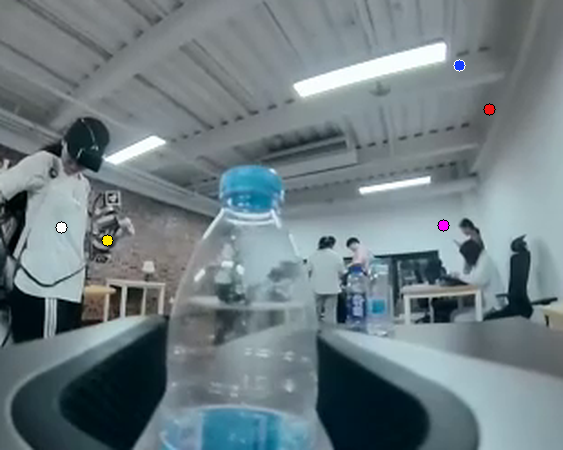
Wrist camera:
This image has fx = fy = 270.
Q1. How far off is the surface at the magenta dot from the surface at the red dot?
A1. 2.32 m.

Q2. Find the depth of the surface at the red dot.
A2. 3.16 m.

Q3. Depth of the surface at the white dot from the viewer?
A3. 0.85 m.

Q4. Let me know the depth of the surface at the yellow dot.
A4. 1.11 m.

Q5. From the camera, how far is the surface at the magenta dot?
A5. 4.88 m.

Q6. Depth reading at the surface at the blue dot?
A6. 2.47 m.

